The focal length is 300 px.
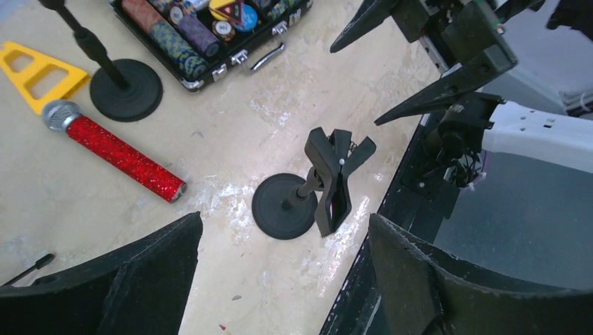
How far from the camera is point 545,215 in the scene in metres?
0.584

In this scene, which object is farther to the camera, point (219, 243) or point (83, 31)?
point (219, 243)

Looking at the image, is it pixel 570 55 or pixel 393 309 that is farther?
pixel 570 55

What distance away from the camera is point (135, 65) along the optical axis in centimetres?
49.6

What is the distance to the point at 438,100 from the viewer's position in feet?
0.923

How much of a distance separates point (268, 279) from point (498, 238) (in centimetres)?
43.0

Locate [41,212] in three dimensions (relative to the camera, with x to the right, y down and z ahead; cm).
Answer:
(-38.3, 6.3, 43.8)

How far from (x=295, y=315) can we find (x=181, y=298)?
39.4 centimetres

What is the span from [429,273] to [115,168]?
0.510m

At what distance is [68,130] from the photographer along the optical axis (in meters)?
0.434

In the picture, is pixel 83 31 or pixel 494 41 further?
pixel 83 31

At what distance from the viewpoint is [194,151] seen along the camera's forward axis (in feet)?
1.634

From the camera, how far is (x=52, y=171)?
0.453 m

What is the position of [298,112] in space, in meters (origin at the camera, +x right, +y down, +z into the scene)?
(-0.004, -0.105, 0.548)

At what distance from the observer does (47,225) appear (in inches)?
17.17

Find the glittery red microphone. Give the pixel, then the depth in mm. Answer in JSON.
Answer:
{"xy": [111, 150], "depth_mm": 440}

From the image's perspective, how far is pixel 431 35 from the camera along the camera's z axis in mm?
301

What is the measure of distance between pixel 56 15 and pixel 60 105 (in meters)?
0.196
